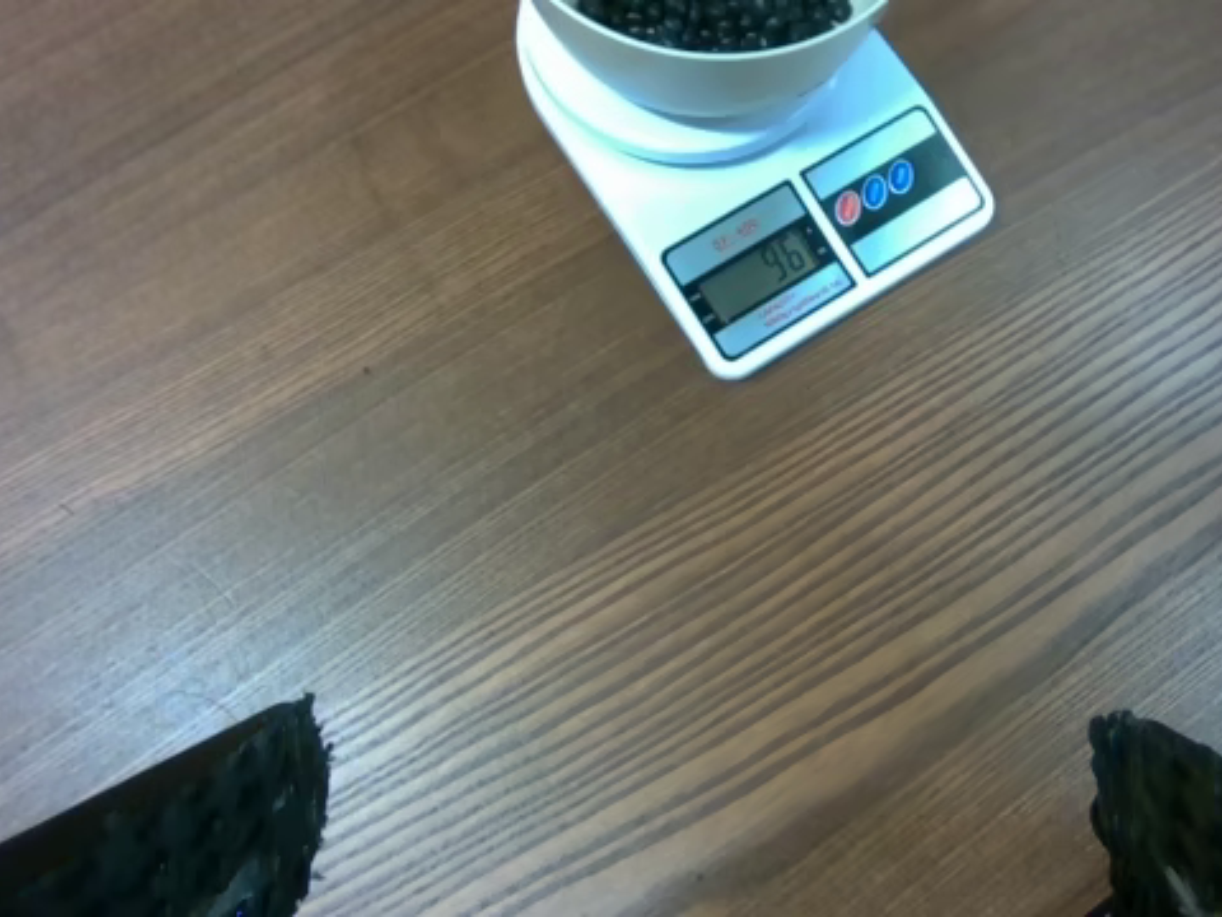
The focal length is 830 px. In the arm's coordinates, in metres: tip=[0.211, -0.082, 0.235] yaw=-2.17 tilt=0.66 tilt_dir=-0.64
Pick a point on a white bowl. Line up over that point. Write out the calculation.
White bowl: at (693, 85)
Spot straight below the gripper: (703, 666)
Gap right in the picture ≈ -0.008 m
Gap up in the picture ≈ 0.204 m
Picture right, in the arm's axes = (cos(yaw), sin(yaw)) = (cos(-2.17), sin(-2.17)) = (-0.564, -0.826)
Picture up, in the arm's axes = (-sin(yaw), cos(yaw)) = (0.826, -0.564)
Move = gap right × picture right + gap up × picture up = -0.008 × (-0.564, -0.826) + 0.204 × (0.826, -0.564) = (0.173, -0.108) m
Target = tip + move = (0.211, -0.082) + (0.173, -0.108) = (0.384, -0.190) m
Distance to move = √(0.173² + (-0.108)²) = 0.204 m
Lined up before moving (within 0.02 m)? 0.204 ≥ 0.02, so no
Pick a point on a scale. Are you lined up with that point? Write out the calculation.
Scale: at (785, 207)
Spot straight below the gripper: (703, 666)
Gap right in the picture ≈ 0.030 m
Gap up in the picture ≈ 0.191 m
Picture right, in the arm's axes = (cos(yaw), sin(yaw)) = (cos(-2.17), sin(-2.17)) = (-0.564, -0.826)
Picture up, in the arm's axes = (-sin(yaw), cos(yaw)) = (0.826, -0.564)
Move = gap right × picture right + gap up × picture up = 0.030 × (-0.564, -0.826) + 0.191 × (0.826, -0.564) = (0.141, -0.133) m
Target = tip + move = (0.211, -0.082) + (0.141, -0.133) = (0.352, -0.215) m
Distance to move = √(0.141² + (-0.133)²) = 0.194 m
Lined up (within 0.02 m)? 0.194 ≥ 0.02, so no
